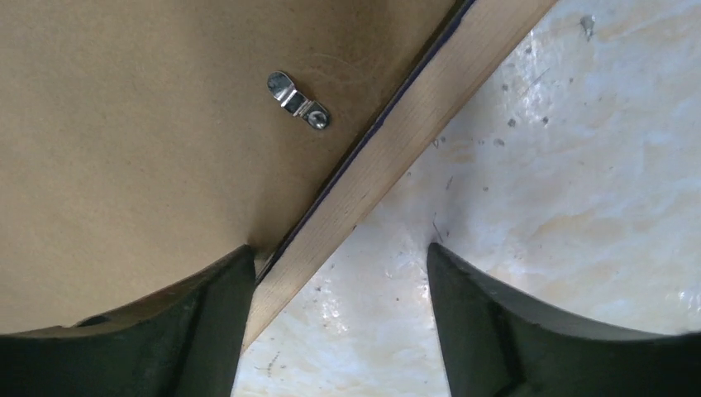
<question>Is the small metal clip left or right of the gripper, and by how much in centimeters?</question>
<answer>left 1.2</answer>
<question>fingertips to the small metal clip, forward component along the tool axis only in centimeters? Number only.</question>
<answer>1.9</answer>
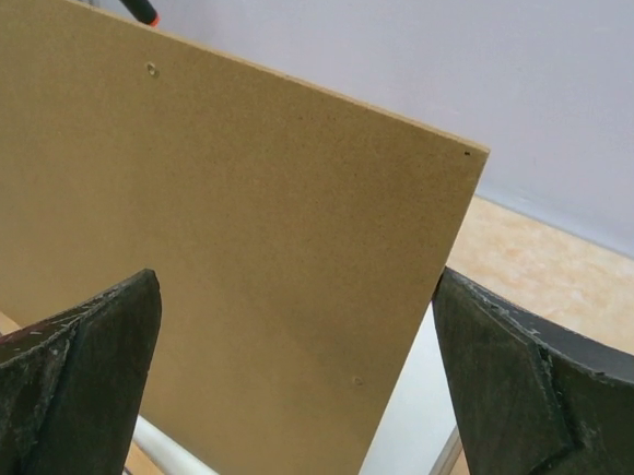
<question>Is the board @ (106, 152) left or right of the gripper, and by how much in centimeters?</question>
<answer>left 7.7</answer>
<question>fingertips to the board @ (106, 152), forward component along the tool axis only in centimeters? Number only.</question>
<answer>6.1</answer>
